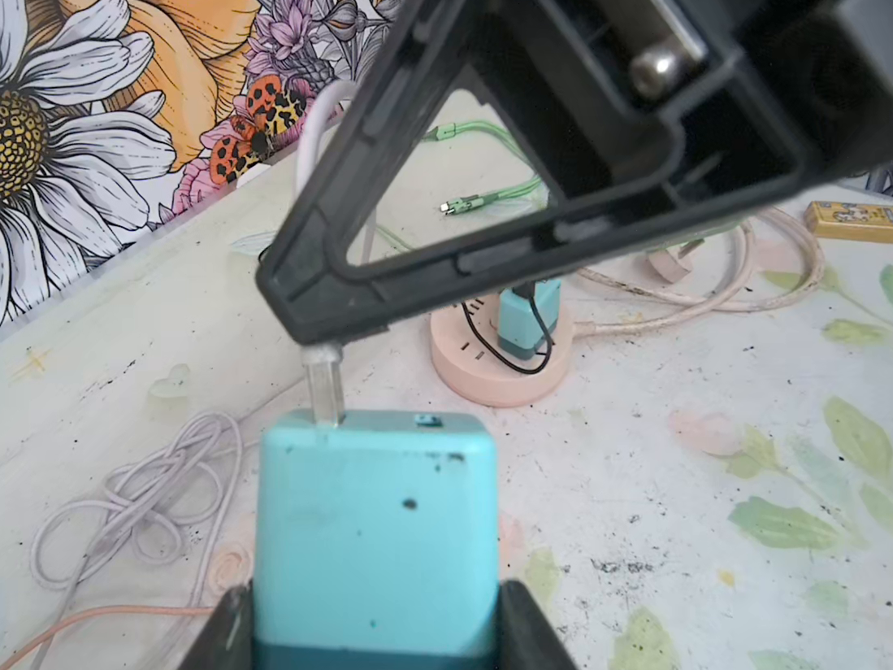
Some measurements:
Question: Vertical misalignment, gripper frame, to the teal charger block at (375, 537): how much and which way? Answer in a sentence.
Answer: It's 0.018 m up.

